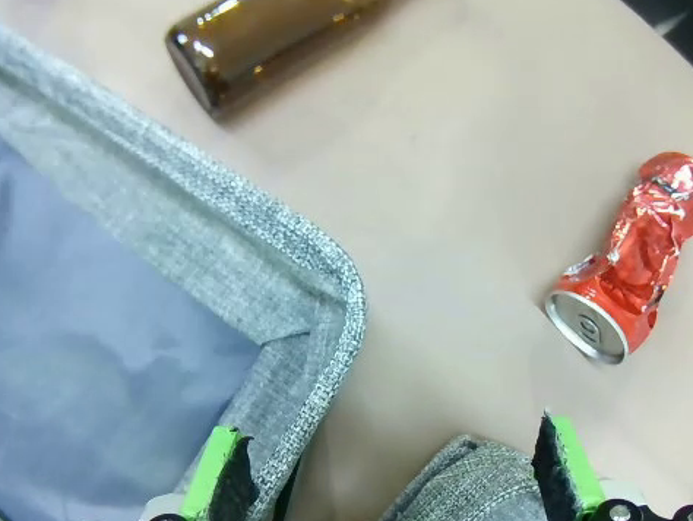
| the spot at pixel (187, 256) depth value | 249 mm |
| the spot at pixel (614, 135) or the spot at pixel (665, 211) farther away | the spot at pixel (614, 135) |
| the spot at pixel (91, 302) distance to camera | 246 mm |
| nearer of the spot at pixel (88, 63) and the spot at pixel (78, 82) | the spot at pixel (78, 82) |
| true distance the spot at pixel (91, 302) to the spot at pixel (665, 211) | 303 mm |
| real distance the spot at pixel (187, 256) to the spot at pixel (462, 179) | 149 mm |
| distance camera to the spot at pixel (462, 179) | 282 mm |
